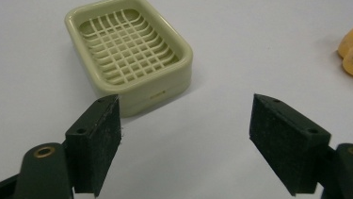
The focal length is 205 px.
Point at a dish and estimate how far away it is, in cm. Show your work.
Location: (129, 49)
Edges: (88, 70), (173, 29)
Size in pixels = sqrt((173 - 88)^2 + (70 - 29)^2) = 94 px
True size ≈ 8.3 cm
Distance = focal length * true size / size in pixels = 205 * 8.3 / 94 = 18.1 cm
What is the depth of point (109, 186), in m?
0.138
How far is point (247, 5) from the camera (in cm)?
26.9
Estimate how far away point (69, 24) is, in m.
0.189
